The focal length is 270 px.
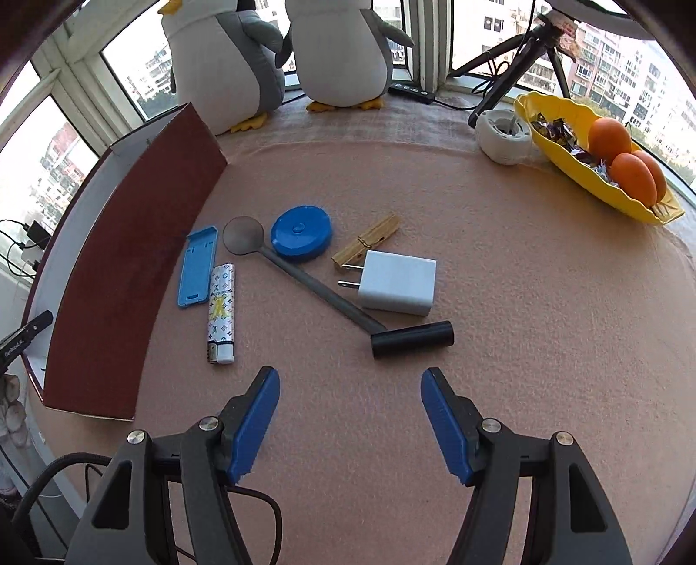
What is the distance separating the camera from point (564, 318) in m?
0.160

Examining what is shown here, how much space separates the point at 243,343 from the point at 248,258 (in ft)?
0.244

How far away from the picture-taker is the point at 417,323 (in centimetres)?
17.7

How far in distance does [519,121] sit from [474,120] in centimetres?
7.5

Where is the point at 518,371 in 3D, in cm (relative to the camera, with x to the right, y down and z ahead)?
(11.6, 4.8, 15.4)

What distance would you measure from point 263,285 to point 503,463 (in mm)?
195

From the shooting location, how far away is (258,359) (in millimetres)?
183

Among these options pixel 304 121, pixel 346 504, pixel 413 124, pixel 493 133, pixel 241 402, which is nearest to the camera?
pixel 241 402

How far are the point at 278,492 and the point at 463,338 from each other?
16.5 cm

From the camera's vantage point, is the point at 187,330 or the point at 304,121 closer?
the point at 187,330

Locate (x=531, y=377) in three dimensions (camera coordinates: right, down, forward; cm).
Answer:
(12.6, 5.3, 15.0)

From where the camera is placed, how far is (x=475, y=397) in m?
0.153

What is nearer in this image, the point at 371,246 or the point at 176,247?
the point at 371,246

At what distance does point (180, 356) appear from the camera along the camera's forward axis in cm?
19.2

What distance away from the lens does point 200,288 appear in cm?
20.9

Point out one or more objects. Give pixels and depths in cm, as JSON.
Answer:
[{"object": "short black cylinder", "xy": [412, 339], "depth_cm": 16.0}, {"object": "flat blue plastic holder", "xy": [198, 265], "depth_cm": 21.9}, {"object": "patterned lighter", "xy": [222, 313], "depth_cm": 18.9}, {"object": "grey metal spoon", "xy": [279, 257], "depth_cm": 20.5}, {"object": "white plug-in charger", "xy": [398, 283], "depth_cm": 16.5}, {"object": "wooden clothespin", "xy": [368, 241], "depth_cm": 19.2}]

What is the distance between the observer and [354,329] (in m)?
0.182

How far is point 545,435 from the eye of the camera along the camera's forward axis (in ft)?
0.434
